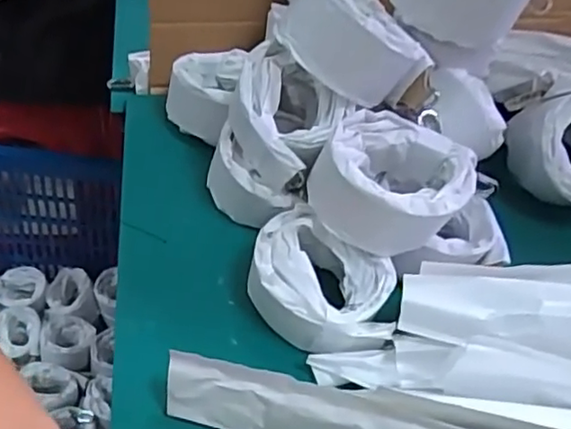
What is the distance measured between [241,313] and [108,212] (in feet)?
2.170

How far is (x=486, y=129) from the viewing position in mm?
515

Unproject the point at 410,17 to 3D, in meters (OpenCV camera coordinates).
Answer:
(0.094, -0.154, 0.512)

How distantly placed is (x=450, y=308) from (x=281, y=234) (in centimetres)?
12.1

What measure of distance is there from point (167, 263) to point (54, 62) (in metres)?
0.605

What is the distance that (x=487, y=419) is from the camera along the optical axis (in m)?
0.346

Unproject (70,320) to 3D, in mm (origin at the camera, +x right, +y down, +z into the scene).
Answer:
(-405, 201, 1125)

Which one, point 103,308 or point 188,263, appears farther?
point 103,308

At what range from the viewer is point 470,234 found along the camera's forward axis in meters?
0.505

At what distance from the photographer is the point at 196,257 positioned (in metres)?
0.487

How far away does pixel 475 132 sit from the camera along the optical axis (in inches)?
20.26

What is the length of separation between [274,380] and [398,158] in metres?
0.191

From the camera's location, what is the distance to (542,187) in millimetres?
574

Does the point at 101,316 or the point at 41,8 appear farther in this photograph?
the point at 101,316

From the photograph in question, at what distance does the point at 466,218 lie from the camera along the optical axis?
1.698ft

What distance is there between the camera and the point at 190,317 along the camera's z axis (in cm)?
44.6

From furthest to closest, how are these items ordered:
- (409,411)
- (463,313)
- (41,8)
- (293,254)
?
(41,8) → (293,254) → (463,313) → (409,411)

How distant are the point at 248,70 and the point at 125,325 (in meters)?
0.209

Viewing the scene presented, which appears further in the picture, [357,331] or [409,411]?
[357,331]

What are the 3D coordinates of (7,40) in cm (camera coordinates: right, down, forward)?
(-43.1, -27.1, 91.2)

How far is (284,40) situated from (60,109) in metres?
0.716

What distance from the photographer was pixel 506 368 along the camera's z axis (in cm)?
36.7

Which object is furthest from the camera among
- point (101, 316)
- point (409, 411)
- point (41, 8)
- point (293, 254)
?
point (101, 316)
